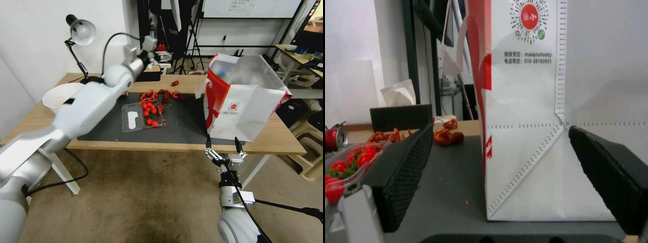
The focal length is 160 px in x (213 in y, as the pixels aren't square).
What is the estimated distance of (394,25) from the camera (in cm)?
86.9

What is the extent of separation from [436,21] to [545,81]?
95.2 centimetres

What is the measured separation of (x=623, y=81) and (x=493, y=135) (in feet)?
0.542

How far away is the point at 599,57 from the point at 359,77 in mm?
875

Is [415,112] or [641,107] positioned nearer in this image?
[641,107]

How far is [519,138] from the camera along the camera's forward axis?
0.206 metres

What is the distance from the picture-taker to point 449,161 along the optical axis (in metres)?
0.403

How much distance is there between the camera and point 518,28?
0.189 m

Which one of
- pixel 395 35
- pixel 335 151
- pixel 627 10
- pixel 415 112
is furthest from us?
pixel 395 35

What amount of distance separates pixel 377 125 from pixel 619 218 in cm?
80.3

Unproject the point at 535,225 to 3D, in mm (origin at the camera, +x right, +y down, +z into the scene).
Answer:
(66, 106, 216)

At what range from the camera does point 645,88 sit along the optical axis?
0.191m

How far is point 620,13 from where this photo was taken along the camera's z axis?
0.597ft

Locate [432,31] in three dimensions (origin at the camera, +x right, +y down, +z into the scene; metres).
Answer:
(-0.378, -0.460, 1.133)

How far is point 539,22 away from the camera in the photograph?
0.188 m

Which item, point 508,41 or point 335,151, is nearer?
point 508,41

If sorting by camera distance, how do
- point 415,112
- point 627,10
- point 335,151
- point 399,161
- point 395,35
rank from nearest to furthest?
point 399,161
point 627,10
point 335,151
point 415,112
point 395,35

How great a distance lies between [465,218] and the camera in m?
0.235

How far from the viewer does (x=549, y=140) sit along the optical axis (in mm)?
207

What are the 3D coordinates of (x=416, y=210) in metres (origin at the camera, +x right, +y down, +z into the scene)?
(-0.112, 0.109, 0.258)

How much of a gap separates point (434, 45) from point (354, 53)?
0.583m

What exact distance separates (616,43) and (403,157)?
23.6 cm

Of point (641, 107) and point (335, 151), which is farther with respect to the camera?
point (335, 151)
